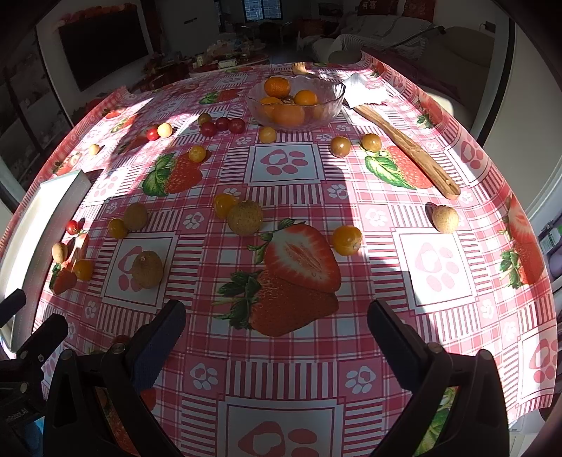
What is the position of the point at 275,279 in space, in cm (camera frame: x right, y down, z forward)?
(0.0, 2.6, 14.4)

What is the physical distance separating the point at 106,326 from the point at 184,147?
0.747 feet

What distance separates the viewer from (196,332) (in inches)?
5.02

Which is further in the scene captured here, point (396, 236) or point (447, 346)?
point (396, 236)

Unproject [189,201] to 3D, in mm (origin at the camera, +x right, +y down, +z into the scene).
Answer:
(-81, -36, 191)

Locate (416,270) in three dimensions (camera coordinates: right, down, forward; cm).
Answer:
(10.7, 2.3, 13.7)

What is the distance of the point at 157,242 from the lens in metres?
0.17

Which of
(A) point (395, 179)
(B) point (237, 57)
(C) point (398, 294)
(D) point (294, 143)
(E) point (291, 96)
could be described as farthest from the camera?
(B) point (237, 57)

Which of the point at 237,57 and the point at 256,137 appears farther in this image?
the point at 237,57

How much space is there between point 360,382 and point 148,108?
62.5 centimetres

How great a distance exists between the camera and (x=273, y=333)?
125mm

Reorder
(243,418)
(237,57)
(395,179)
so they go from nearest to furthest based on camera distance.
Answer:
(243,418) < (395,179) < (237,57)

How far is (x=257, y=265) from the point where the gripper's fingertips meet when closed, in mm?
32

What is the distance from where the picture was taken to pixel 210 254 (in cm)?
15.9

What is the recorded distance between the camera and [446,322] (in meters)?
0.11

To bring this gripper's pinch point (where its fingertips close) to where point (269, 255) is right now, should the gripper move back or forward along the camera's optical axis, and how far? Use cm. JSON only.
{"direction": "forward", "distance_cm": 2.5}

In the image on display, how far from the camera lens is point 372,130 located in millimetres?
241

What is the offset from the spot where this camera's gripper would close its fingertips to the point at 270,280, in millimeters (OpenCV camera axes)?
(-4, -10, 15)

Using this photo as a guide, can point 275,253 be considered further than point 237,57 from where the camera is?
No

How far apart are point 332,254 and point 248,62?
1886 mm

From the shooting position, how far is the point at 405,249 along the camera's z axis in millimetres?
148

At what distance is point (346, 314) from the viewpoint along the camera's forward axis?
12.7 cm

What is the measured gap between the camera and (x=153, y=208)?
0.19 metres

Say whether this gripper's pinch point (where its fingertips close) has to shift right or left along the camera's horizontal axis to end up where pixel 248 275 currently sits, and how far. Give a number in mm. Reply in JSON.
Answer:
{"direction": "left", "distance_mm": 20}

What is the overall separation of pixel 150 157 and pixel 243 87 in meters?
0.26

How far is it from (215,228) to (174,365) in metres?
0.11

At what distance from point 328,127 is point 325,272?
0.661 feet
